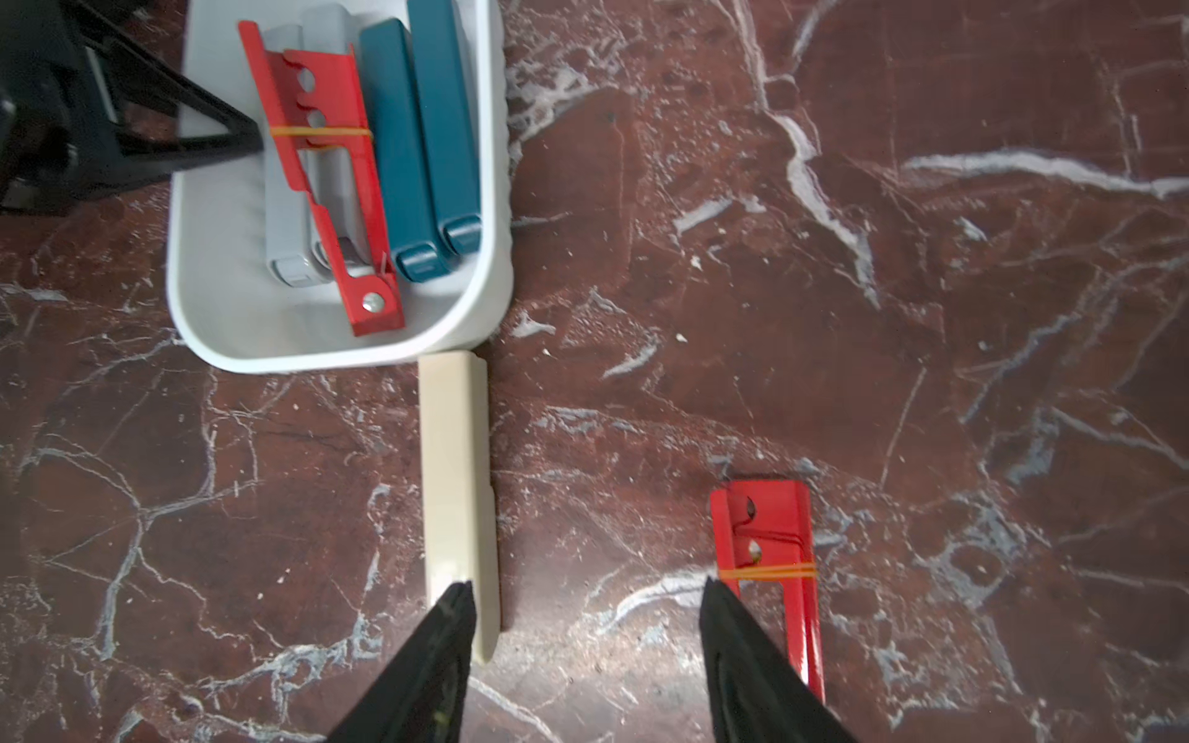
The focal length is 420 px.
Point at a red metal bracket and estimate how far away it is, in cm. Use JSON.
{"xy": [369, 295], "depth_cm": 22.1}
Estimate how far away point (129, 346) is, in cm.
28.1
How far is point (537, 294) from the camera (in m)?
0.243
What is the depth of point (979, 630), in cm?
19.0
